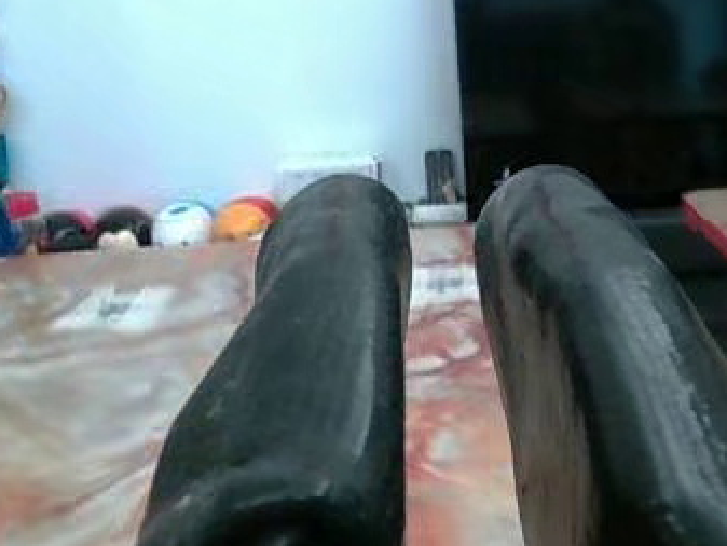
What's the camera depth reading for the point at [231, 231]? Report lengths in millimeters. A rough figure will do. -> Approximately 1397 millimetres
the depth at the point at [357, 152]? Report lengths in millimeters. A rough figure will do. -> Approximately 1452 millimetres
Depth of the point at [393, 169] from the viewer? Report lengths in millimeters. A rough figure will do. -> Approximately 1458 millimetres
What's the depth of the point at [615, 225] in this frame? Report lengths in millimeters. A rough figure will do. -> Approximately 81 millimetres
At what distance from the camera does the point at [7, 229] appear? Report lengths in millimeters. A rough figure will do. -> Approximately 1142 millimetres
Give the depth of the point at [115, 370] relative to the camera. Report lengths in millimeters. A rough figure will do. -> Approximately 650 millimetres
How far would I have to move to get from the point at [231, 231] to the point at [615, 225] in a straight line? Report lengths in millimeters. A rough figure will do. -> Approximately 1337 millimetres
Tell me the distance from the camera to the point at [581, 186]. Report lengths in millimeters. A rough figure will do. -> Approximately 90 millimetres
